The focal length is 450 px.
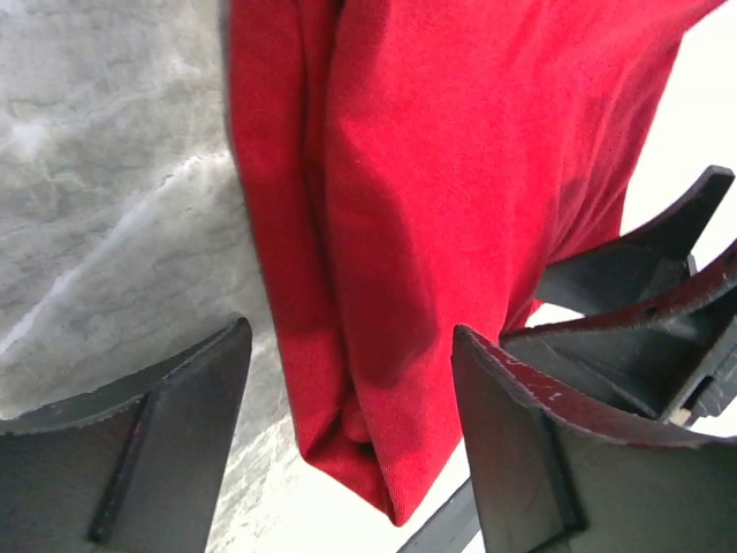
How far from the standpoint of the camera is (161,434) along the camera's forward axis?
0.286 ft

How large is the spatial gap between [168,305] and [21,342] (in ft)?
0.116

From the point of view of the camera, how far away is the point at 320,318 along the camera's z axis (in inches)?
6.37

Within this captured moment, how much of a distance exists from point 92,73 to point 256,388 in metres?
0.113

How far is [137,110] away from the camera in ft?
0.346

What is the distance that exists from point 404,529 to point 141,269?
297mm

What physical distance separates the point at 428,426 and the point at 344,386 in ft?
0.122

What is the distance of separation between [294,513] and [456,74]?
0.671 feet

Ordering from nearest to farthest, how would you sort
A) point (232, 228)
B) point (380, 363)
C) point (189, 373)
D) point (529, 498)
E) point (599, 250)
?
point (529, 498), point (189, 373), point (232, 228), point (380, 363), point (599, 250)

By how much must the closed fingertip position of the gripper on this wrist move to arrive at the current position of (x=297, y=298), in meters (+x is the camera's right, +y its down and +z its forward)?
(-0.018, -0.011, 0.006)

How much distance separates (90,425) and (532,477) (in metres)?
0.070

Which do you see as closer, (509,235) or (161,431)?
(161,431)

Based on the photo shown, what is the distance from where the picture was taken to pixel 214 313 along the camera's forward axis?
14.2 centimetres

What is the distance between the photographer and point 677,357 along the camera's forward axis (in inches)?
6.99

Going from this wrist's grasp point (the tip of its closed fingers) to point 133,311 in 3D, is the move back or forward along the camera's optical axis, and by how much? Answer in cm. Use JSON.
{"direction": "back", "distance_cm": 2.6}

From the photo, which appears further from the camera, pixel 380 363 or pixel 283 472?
pixel 283 472

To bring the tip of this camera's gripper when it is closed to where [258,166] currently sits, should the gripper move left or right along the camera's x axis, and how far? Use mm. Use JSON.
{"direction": "left", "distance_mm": 25}

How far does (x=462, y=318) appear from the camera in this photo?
18.7cm

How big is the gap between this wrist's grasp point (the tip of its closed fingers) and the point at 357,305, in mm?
9

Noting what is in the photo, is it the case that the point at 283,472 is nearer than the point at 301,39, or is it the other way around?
the point at 301,39

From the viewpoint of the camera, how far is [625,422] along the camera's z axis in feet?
0.239

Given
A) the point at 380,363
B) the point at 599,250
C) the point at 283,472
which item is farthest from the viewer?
the point at 599,250

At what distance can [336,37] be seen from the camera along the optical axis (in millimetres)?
117

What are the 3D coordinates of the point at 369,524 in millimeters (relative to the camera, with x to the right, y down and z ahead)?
(1, 155, 284)

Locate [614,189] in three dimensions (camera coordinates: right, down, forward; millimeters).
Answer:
(151, -55, 272)

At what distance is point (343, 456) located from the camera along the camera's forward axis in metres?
0.193

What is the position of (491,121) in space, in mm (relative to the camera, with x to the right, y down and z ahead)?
(45, -58, 164)
